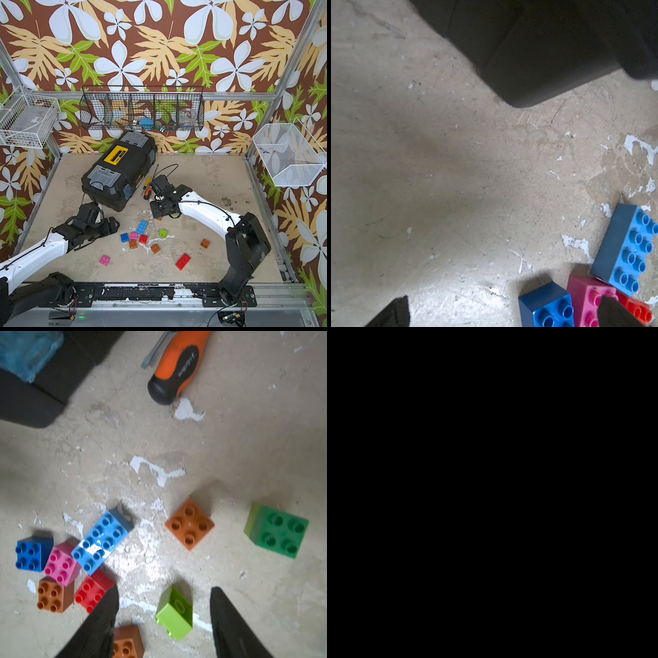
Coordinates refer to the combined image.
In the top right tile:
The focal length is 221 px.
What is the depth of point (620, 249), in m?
0.17
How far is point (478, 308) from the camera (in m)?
0.14
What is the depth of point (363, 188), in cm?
11.6
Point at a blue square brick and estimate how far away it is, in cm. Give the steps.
Location: (546, 316)
Opposite edges: (522, 323), (574, 315)
Span in pixels = √((574 - 522)² + (323 - 315)²) = 53 px
True span ≈ 3.5 cm
Depth = focal length × true span / span in pixels = 221 × 3.5 / 53 = 14.6 cm
